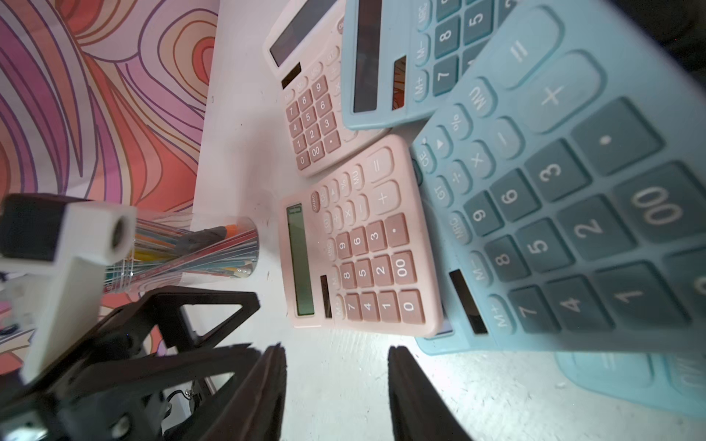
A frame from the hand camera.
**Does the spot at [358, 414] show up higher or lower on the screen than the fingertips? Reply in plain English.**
In the picture, the spot at [358, 414] appears lower than the fingertips.

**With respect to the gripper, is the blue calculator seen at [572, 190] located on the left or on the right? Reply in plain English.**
To bring the tool in line with the blue calculator seen at [572, 190], nudge it right.

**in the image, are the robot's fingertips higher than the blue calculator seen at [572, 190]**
No.

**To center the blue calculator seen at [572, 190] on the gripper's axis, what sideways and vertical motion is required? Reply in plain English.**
To center the blue calculator seen at [572, 190] on the tool axis, the gripper moves 3.2 in to the right and 2.3 in up.

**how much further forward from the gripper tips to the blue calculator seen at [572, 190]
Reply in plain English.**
The remaining forward travel before the fingers are even with the blue calculator seen at [572, 190] is 0.8 in.

